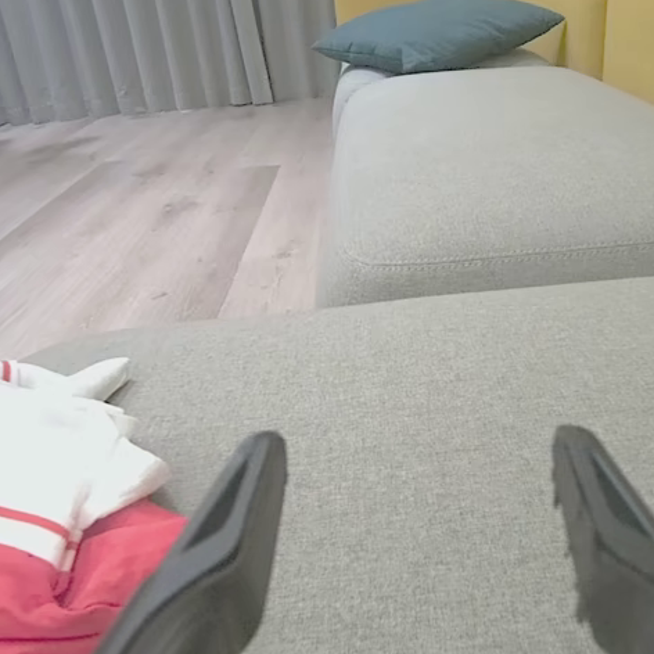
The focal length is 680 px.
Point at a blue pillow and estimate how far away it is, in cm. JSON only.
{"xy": [449, 31], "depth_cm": 161.8}
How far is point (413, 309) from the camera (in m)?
0.48
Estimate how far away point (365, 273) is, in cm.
66.9
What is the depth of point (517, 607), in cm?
24.5
